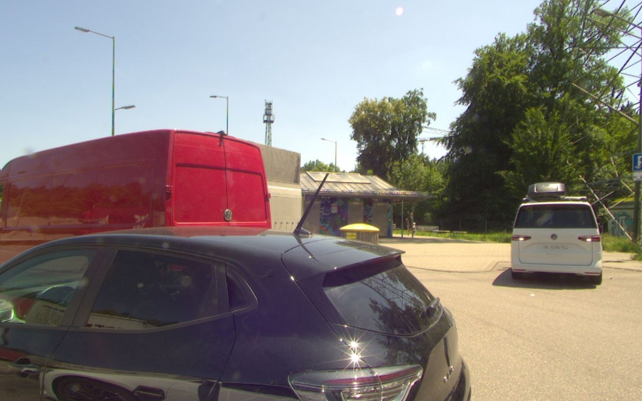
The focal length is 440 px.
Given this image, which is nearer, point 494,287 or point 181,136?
point 181,136

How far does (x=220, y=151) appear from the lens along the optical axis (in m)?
5.48

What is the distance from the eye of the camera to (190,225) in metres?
5.00

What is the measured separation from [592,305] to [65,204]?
28.2 feet

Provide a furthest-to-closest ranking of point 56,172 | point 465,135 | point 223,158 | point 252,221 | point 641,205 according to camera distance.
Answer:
point 465,135 > point 641,205 > point 56,172 > point 252,221 > point 223,158

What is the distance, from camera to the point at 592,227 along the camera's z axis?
32.6ft

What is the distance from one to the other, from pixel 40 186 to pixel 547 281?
10.9 meters

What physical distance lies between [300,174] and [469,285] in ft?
15.1

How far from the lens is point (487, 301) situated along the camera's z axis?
814cm

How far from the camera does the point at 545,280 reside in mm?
11259

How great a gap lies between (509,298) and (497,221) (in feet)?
149

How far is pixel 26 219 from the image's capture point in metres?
6.57

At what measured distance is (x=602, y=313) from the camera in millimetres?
7183

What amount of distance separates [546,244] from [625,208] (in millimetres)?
34401

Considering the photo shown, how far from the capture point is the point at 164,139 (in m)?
4.98

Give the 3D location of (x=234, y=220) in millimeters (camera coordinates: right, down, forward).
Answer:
(-1093, 244, 5561)

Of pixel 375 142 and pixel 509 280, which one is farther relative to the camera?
pixel 375 142

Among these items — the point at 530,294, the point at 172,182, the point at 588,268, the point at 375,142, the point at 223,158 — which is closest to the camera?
the point at 172,182

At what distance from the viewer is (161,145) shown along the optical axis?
5.01 metres

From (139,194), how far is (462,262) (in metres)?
12.9

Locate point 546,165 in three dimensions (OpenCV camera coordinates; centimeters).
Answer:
(1578, -236, 3193)

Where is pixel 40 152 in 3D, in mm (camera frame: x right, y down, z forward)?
(-4324, -711, 6680)

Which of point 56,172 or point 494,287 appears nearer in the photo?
point 56,172
